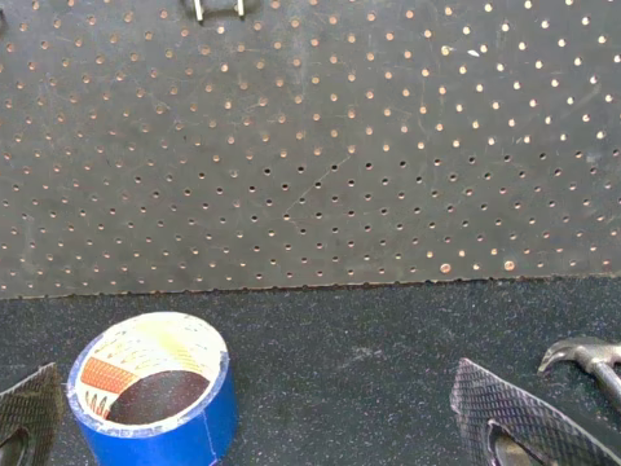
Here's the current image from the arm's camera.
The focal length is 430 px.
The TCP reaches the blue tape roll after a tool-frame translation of 39 millimetres left, 127 millimetres down and 72 millimetres forward.
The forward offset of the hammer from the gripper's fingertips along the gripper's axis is 133 millimetres.
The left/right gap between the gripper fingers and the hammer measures 214 millimetres right.
